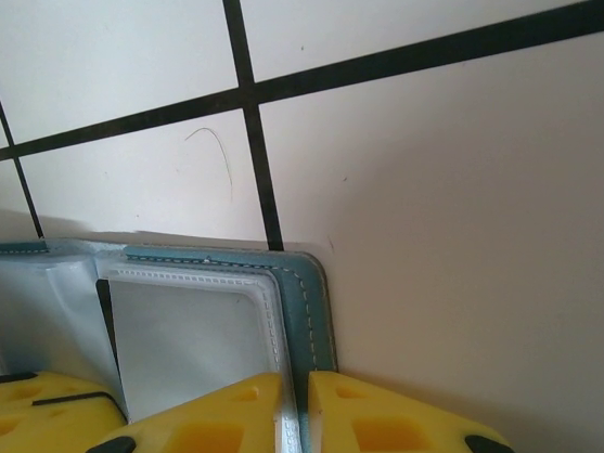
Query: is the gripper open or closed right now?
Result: the yellow fingers are nearly closed, with just a narrow gap between the tips.
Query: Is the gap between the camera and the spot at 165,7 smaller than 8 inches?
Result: Yes.
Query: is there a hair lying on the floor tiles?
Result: yes, a thin curved one
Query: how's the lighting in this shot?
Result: a bit dim and uneven, with soft shadows
